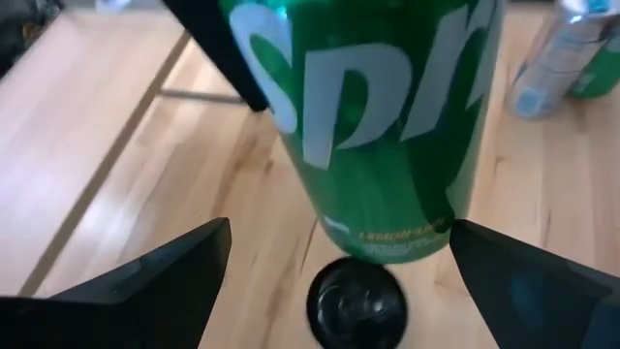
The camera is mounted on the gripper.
Prompt: Robot, how far forward along the tool axis is the can seen at (x=573, y=34) from your fingertips?
[A] 30.8 centimeters [B] 19.2 centimeters
Response: B

Prompt: To aim at the can seen at (x=573, y=34), where should the TCP go, across and up or down?
[A] left: 21.0 centimeters, then down: 8.0 centimeters [B] right: 21.0 centimeters, then up: 8.0 centimeters [C] right: 21.0 centimeters, then down: 8.0 centimeters [D] left: 21.0 centimeters, then up: 8.0 centimeters
Response: B

Prompt: Distance and direction, both horizontal and vertical, from the gripper's aim to the slim canned beverage seen at (x=373, y=159)?
[A] right: 0.4 centimeters, then up: 3.5 centimeters [B] right: 0.4 centimeters, then down: 3.5 centimeters
Response: A

